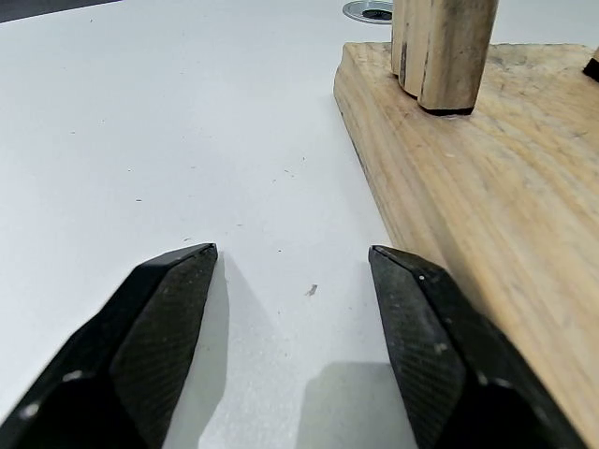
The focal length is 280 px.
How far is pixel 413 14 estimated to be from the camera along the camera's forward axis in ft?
0.337

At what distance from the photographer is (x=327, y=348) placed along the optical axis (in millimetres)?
84

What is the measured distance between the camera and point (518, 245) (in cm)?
7.3

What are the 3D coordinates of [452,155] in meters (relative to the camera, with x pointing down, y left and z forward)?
(-0.028, -0.050, 0.093)

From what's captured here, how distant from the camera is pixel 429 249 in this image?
84 mm

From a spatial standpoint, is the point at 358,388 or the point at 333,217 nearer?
the point at 358,388

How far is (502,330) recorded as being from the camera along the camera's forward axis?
2.39 inches

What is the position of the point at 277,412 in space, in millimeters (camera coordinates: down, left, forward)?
(45, 6, 74)

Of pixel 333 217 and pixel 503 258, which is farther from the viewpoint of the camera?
pixel 333 217

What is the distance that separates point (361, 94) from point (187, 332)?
118 millimetres

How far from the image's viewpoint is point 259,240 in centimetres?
10.7

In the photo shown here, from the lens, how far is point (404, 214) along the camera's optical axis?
9.6 cm

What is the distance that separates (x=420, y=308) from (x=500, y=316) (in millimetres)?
16

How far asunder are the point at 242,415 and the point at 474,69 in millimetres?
130

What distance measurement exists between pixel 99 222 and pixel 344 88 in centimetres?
12.9

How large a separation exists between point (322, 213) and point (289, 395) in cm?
6.7

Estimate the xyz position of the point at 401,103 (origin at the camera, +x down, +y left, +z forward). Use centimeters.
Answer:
(-5.4, -4.1, 11.3)

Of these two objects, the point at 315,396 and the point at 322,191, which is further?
the point at 322,191

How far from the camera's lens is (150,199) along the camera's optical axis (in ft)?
0.382

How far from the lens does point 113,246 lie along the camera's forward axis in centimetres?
10.4
